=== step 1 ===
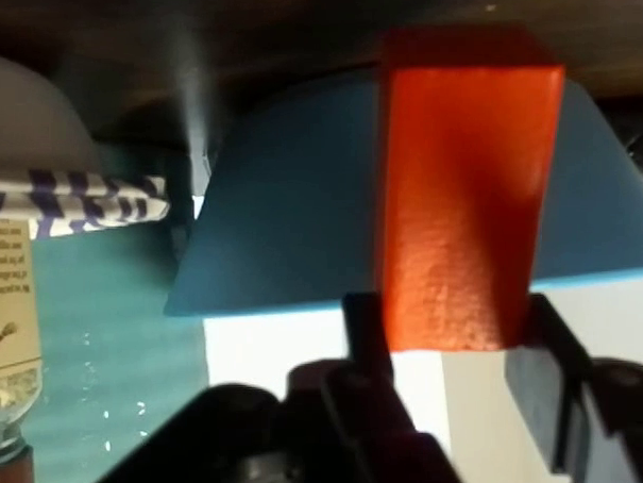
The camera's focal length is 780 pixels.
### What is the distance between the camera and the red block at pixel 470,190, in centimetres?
14.3 centimeters.

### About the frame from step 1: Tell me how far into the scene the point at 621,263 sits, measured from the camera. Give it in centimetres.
19.5 centimeters.

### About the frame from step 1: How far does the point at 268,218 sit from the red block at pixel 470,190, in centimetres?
7.4 centimeters.

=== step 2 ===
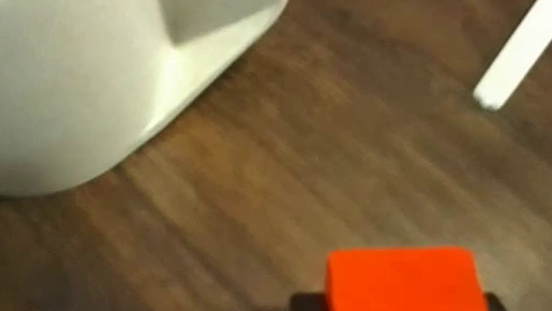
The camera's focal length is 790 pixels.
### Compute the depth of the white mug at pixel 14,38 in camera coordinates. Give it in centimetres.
14.8 centimeters.

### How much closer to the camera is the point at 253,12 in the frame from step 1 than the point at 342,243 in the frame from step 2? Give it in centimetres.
4.6 centimeters.

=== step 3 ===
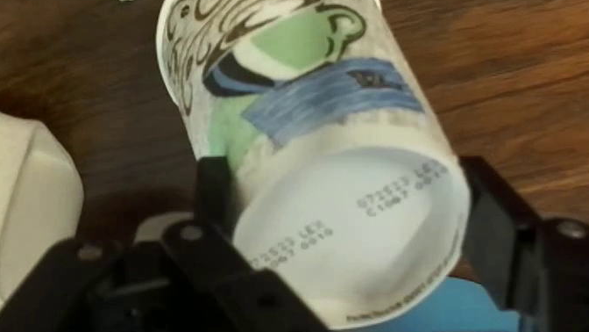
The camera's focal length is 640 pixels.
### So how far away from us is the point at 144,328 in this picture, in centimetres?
11.8 centimeters.

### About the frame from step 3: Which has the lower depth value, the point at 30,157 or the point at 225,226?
The point at 225,226.

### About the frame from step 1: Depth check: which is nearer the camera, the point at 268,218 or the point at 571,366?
The point at 571,366.

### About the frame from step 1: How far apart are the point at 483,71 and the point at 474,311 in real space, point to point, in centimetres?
4.7 centimeters.

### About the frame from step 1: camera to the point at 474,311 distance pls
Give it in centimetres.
15.3 centimeters.

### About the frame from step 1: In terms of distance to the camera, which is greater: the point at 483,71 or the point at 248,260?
The point at 248,260.

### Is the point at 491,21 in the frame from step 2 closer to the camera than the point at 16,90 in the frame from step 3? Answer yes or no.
Yes.

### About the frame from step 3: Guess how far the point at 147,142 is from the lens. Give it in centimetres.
31.0 centimeters.

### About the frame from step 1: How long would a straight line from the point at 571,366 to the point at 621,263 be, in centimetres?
7.0 centimeters.

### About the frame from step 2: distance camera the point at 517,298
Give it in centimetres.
20.8 centimeters.

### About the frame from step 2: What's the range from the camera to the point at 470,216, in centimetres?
21.6 centimeters.

